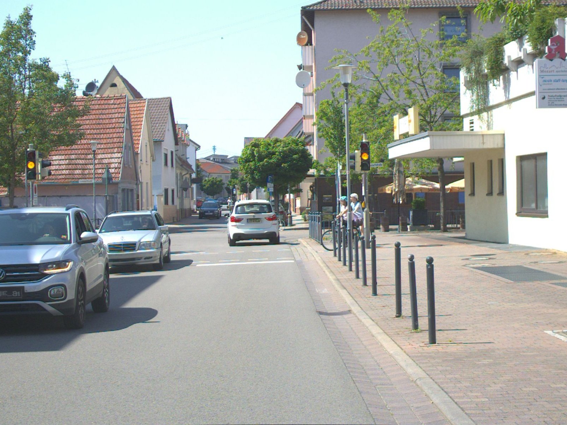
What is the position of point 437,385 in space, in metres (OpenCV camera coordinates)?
(1.29, 1.44, 10.22)

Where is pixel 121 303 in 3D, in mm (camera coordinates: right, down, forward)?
(-2544, 1422, 19073)

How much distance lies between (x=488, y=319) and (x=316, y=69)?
55.5 meters

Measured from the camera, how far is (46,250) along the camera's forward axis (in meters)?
15.4

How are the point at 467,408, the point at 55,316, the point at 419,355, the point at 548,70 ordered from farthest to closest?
the point at 548,70
the point at 55,316
the point at 419,355
the point at 467,408

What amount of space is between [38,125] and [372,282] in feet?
62.2

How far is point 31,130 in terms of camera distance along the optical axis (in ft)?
135

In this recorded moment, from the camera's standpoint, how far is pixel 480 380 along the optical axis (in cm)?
1043

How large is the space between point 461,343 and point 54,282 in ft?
16.1

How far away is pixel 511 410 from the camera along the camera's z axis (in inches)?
351

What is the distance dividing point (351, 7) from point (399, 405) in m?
59.4

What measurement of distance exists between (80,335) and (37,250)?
1361 millimetres

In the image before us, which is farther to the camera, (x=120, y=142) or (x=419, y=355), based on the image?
(x=120, y=142)

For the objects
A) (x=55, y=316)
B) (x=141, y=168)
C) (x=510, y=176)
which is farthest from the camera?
(x=141, y=168)

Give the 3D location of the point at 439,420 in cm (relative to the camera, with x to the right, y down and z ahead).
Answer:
(113, 150, 880)

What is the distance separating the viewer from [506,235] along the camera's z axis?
34257 mm

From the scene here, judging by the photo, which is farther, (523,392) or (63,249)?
(63,249)

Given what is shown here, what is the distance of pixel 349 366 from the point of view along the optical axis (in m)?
11.8

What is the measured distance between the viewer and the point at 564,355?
11.9m

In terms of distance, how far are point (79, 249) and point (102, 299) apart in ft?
4.24

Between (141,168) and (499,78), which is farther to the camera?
(141,168)

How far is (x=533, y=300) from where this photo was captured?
18161 mm

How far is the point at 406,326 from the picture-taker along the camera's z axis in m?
15.4
